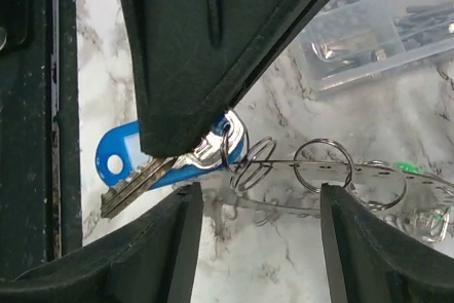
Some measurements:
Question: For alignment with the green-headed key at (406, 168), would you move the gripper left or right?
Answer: right

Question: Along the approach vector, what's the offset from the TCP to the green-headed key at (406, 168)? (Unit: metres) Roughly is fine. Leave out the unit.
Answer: 0.09

